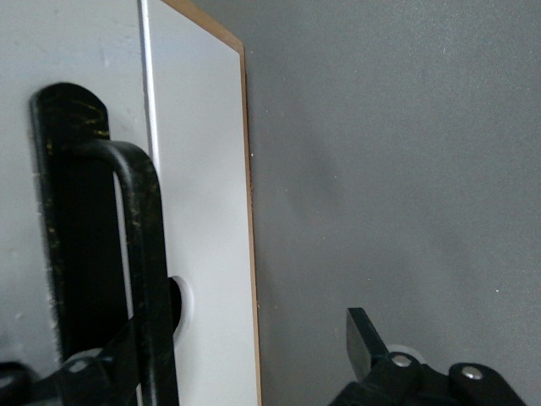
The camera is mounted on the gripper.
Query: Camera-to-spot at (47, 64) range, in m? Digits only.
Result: 0.116
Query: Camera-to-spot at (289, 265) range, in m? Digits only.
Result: 0.272
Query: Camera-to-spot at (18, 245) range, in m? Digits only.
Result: 0.110
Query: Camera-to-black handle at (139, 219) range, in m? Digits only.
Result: 0.112
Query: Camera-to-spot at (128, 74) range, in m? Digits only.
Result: 0.150
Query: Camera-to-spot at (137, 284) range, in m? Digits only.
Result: 0.115
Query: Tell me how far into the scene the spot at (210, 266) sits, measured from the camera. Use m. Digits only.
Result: 0.216
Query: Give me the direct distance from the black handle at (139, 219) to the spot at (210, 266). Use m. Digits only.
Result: 0.110
